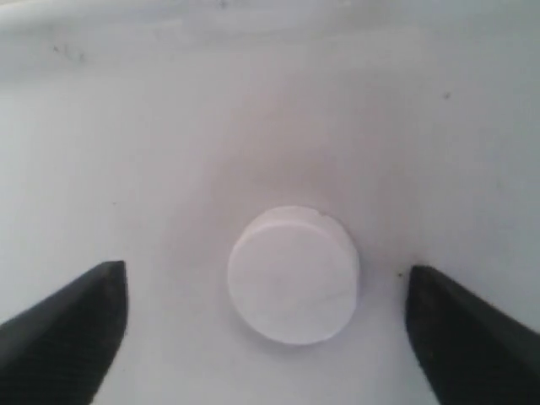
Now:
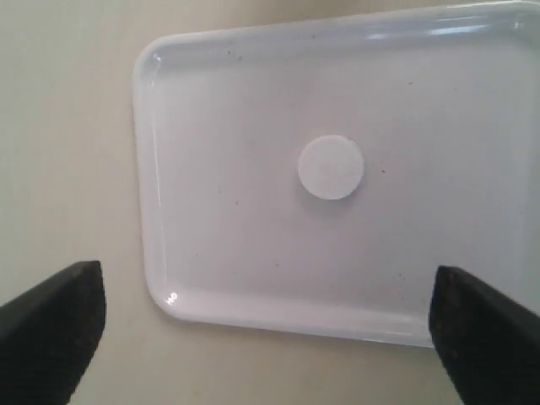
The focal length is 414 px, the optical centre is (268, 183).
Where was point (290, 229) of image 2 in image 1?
[230, 381]
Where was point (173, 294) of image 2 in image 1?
out of view
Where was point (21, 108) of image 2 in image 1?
out of view
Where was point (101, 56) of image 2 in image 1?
out of view
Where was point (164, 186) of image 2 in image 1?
out of view
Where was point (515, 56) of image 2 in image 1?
out of view
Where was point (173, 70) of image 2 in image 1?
out of view
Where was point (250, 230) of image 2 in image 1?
[158, 383]
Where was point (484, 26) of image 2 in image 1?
out of view
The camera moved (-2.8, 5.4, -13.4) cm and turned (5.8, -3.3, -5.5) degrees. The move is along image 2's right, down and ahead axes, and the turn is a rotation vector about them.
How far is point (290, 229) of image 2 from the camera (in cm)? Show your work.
In image 1: (230, 381)
Lens distortion: small
With the camera's turn undone = (230, 381) rotated by (-5.8, 3.3, 5.5) degrees = (231, 430)
Disparity in y = 430 - 229 = 201 px
Pixels from centre = 430 - 183 = 247 px
Depth = (focal length × move down - pixels from centre × move ahead) / disparity = (414 × 5.4 - 247 × (-13.4)) / 201 = (2235.6 - (-3309.8)) / 201 = 5545.4 / 201 = 27.6 cm
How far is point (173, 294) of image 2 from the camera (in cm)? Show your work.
In image 1: out of view, so can't triangulate
Depth by eye ≈ 30.7 cm
